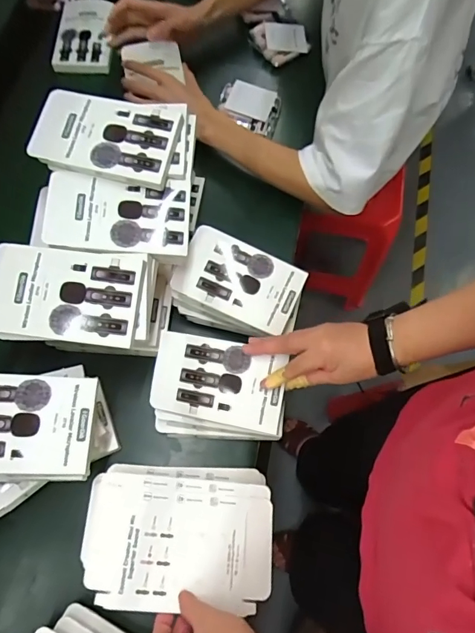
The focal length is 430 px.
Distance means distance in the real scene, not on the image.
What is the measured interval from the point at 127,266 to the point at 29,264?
110 mm

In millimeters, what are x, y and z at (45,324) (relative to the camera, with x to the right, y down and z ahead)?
(-210, 9, 472)

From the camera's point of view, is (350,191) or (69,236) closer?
(69,236)

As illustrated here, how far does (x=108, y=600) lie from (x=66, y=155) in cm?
49.2

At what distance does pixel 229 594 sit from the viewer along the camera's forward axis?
0.460 m

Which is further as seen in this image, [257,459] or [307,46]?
[307,46]

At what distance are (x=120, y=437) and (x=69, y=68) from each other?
672mm

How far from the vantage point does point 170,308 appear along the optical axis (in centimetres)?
61.9

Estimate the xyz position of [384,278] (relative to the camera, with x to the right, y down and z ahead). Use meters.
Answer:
(0.514, -0.132, 1.506)

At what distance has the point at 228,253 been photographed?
593 millimetres

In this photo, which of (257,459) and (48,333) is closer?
(48,333)

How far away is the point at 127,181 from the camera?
0.517 metres

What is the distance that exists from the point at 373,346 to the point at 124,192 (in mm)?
348

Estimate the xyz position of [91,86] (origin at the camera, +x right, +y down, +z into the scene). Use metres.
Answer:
(-0.308, -0.486, 0.909)

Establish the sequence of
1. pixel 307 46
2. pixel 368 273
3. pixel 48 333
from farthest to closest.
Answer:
pixel 368 273, pixel 307 46, pixel 48 333

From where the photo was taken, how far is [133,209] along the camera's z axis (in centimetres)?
52.0

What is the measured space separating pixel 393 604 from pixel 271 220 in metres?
0.556

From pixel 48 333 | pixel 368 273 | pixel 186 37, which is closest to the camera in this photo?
pixel 48 333

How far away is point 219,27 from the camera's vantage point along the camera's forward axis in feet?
2.527

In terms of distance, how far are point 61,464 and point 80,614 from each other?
18.8cm

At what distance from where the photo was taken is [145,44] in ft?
2.356

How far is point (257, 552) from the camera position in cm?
48.2

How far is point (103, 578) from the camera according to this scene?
1.488 feet
